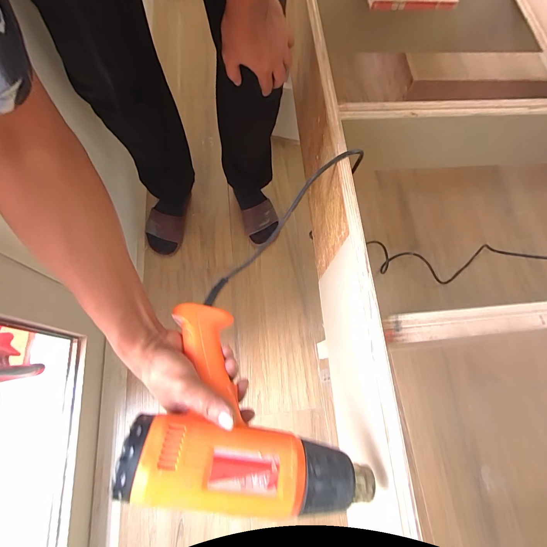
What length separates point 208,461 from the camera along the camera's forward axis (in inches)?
9.94

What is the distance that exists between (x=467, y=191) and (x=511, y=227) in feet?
0.574

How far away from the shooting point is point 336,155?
446 millimetres

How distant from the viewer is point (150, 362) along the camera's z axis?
0.965ft

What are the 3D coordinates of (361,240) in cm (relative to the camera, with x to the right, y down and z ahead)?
(11.8, -4.4, 39.2)

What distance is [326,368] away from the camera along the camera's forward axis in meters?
0.751

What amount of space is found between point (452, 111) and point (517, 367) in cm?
67.0

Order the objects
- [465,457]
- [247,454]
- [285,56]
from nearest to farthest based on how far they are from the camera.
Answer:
1. [247,454]
2. [285,56]
3. [465,457]

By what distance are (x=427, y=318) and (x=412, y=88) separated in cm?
86.9

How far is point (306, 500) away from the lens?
26.4cm

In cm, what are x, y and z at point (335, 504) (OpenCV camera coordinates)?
(5.8, 21.5, 27.3)

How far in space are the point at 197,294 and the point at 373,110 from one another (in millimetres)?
597

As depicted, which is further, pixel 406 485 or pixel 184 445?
pixel 406 485

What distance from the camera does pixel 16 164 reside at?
23.7 cm

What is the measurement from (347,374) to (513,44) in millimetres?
958

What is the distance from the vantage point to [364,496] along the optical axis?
0.949ft

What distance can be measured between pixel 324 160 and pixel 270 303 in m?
0.422

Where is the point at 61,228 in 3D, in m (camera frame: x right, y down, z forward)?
(-0.191, -0.041, 0.264)

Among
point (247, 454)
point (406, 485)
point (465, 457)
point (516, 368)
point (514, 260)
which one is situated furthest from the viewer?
point (514, 260)

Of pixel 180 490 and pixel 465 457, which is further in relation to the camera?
pixel 465 457

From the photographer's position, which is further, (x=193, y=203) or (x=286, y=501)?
(x=193, y=203)

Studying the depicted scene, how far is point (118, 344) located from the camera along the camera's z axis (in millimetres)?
289

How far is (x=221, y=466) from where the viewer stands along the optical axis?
0.832 ft
